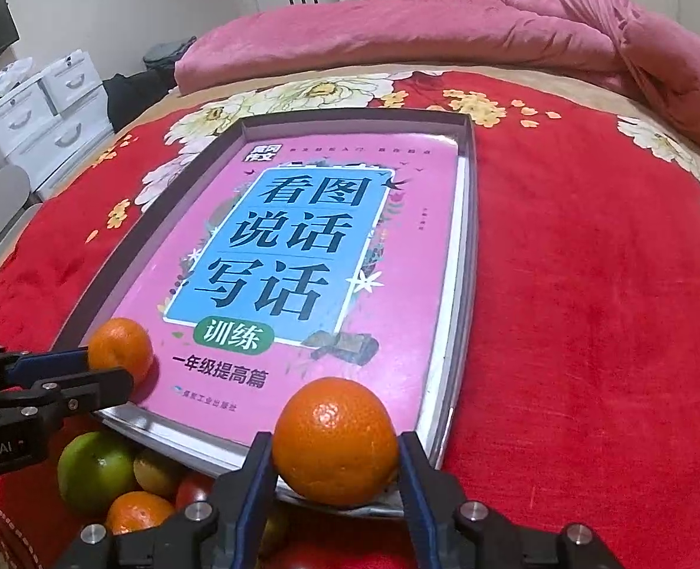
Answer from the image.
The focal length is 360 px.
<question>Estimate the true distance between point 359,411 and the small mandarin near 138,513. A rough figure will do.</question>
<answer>11 centimeters</answer>
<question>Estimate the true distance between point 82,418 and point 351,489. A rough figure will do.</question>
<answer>18 centimeters</answer>
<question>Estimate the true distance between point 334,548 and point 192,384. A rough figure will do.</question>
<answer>11 centimeters</answer>
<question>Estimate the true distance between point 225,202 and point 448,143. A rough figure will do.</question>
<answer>20 centimeters</answer>
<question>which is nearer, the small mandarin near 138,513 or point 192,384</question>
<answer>the small mandarin near 138,513</answer>
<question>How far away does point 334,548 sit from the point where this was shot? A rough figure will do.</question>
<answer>11 centimeters</answer>
